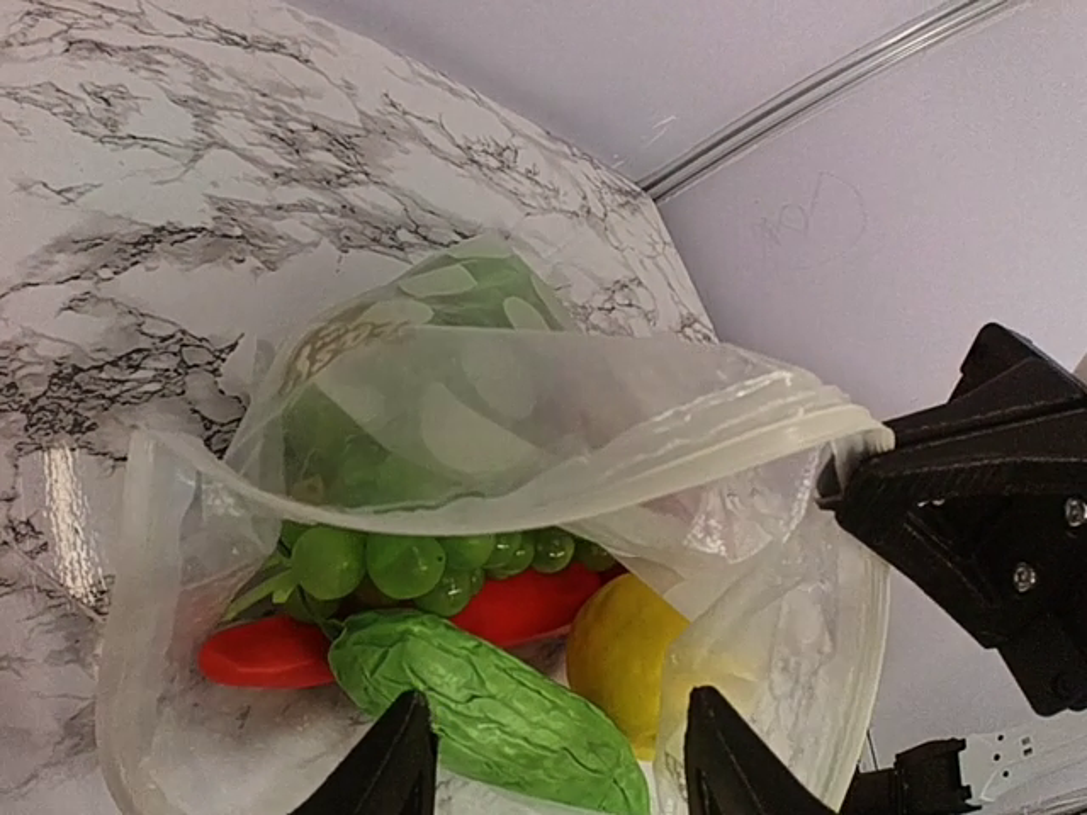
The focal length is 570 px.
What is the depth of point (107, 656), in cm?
12.0
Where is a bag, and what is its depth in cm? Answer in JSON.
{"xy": [639, 462], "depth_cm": 9.3}
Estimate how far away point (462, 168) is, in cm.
37.9
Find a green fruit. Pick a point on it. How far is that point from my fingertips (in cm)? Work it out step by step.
Where the fingertips would meet: pixel (559, 716), depth ≈ 9.3 cm
Green fruit: pixel (405, 564), depth ≈ 14.0 cm
Forward = object depth - fingertip depth = 14.0 - 9.3 = 4.7 cm
Right of the fingertips ≈ -3.9 cm
Down from the fingertips ≈ -1.6 cm
Straight-line distance = √(forward² + right² + down²) = √(4.7² + (-3.9)² + (-1.6)²) = 6.3 cm
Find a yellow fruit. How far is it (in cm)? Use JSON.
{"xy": [624, 629], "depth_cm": 19.7}
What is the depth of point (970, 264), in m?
0.540
